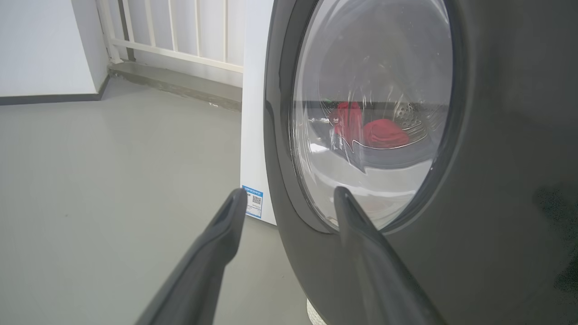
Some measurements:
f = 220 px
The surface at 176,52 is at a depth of 1196 mm.
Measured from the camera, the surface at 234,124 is 1161 mm away.
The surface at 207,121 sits 1156 mm from the camera.
